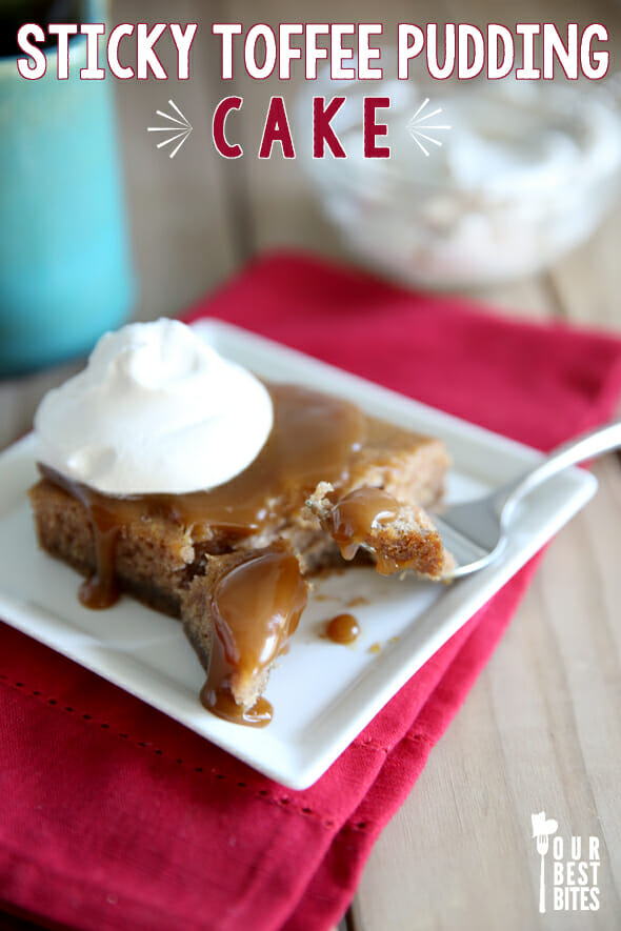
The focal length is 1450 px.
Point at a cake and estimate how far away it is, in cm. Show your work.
Position in the image: (254, 535)
Opposite edges: (80, 589), (443, 476)
Size in pixels = sqrt((443 - 80)^2 + (589 - 476)^2) = 380 px
True size: about 10.0 cm
Depth = focal length * true size / size in pixels = 1450 * 10.0 / 380 = 38.2 cm
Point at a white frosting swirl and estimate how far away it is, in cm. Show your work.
Position in the image: (155, 416)
Opposite edges: (35, 426), (271, 403)
Size in pixels = sqrt((271 - 35)^2 + (426 - 403)^2) = 237 px
True size: about 6.3 cm
Depth = focal length * true size / size in pixels = 1450 * 6.3 / 237 = 38.5 cm
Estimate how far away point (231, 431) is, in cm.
38.6
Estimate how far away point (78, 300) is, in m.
0.487
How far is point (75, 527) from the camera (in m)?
0.396
